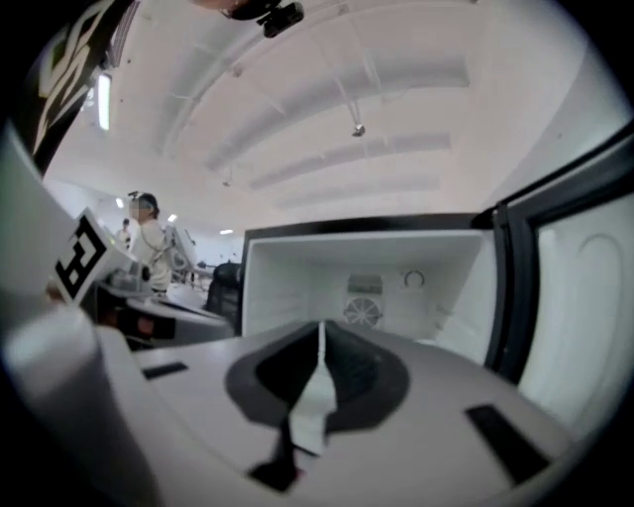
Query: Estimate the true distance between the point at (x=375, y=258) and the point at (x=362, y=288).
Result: ~10.8 cm
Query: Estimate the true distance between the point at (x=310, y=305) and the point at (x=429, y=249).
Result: ~34.2 cm
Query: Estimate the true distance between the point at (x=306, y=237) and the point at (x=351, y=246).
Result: ~6.6 cm
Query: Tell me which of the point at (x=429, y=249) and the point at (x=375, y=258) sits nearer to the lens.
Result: The point at (x=429, y=249)
